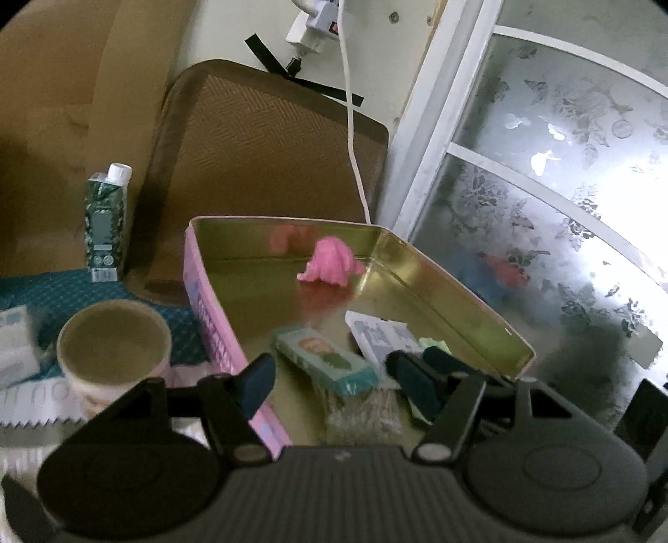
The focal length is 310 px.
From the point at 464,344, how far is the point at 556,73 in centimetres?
45.4

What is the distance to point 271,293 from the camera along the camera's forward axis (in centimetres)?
34.4

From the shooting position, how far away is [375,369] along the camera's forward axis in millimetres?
246

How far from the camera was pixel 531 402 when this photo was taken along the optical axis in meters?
0.077

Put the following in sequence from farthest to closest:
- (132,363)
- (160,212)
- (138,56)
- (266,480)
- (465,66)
1. (465,66)
2. (160,212)
3. (138,56)
4. (132,363)
5. (266,480)

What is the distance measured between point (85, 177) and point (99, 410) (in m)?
0.273

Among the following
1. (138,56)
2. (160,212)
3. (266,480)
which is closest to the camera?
(266,480)

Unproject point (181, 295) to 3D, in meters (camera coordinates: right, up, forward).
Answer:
(-0.167, -0.009, 0.293)

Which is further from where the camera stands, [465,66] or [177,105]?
[465,66]

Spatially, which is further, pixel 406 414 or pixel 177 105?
pixel 177 105

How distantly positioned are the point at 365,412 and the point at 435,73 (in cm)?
53.2

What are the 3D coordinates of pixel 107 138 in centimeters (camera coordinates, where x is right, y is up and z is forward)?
(-26.4, 16.5, 24.4)

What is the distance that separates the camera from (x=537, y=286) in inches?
16.18

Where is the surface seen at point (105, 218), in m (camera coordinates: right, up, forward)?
(-0.242, 0.069, 0.245)

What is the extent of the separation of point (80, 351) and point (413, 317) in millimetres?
365

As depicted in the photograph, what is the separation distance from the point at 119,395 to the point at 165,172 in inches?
10.89

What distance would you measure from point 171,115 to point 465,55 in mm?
495

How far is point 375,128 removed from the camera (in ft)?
1.434

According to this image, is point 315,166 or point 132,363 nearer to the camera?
point 132,363

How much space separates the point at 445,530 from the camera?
37 mm

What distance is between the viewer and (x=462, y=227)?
0.501m

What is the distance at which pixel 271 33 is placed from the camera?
28.8cm

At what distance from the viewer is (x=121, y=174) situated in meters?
0.242
